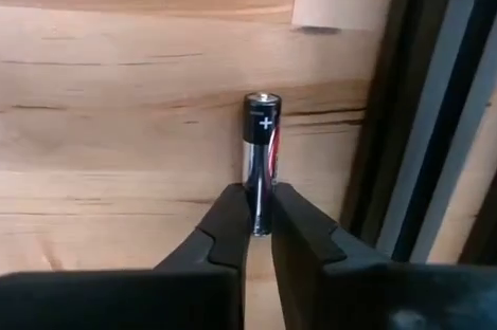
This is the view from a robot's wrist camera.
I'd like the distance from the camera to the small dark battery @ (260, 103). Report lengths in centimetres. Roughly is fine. about 9cm
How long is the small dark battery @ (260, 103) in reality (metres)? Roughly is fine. about 0.04m
